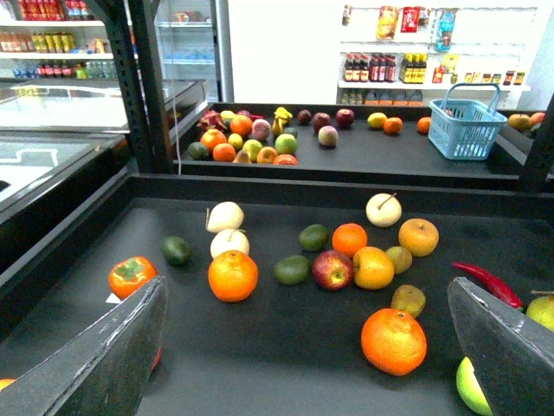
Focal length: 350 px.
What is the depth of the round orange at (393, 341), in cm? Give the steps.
True size ≈ 9.6 cm
Endpoints: (371, 364), (415, 320)
Apparent size = √((415 - 371)² + (364 - 320)²) = 62 px
Depth = focal length · true size / apparent size = 350 · 9.6 / 62 = 54.2 cm
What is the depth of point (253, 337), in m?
0.602
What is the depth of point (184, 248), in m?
0.758
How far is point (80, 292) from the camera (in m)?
0.704
